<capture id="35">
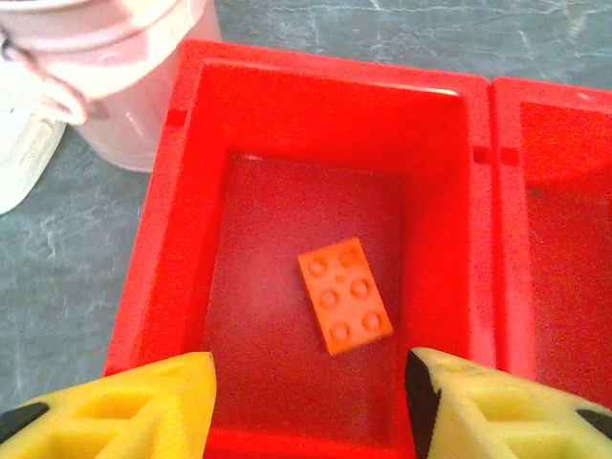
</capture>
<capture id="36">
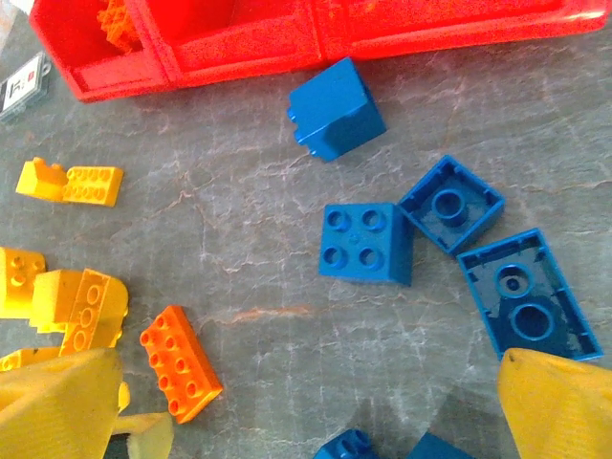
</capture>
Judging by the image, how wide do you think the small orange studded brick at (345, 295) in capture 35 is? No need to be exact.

Probably around 3 centimeters.

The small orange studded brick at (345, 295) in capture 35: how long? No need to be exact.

Probably 5 centimeters.

